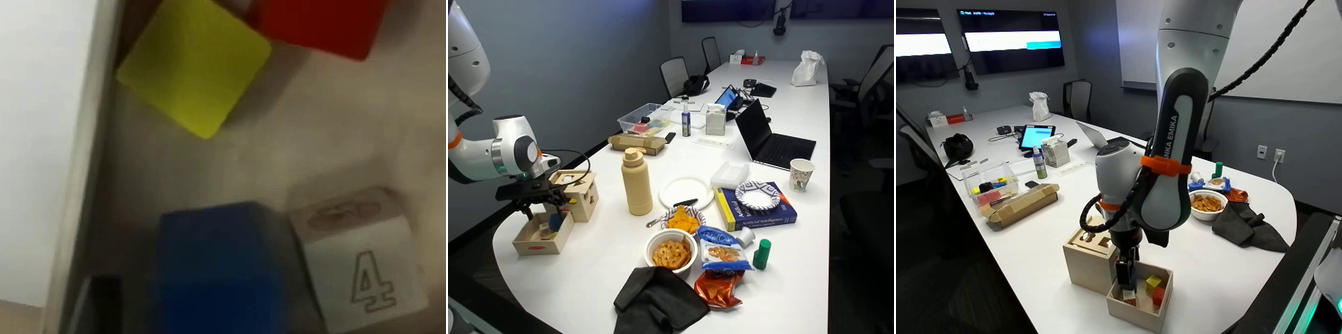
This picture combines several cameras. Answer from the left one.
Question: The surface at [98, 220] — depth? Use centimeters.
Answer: Roughly 23.0 cm

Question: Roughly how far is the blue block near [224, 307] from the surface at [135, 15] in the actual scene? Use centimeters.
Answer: Roughly 8.8 cm

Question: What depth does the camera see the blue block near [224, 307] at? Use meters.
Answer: Roughly 0.180 m

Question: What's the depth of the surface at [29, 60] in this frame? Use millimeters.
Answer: Roughly 220 mm

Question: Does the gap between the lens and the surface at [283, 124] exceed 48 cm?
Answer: No

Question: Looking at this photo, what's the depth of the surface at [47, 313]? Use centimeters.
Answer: Roughly 18.0 cm

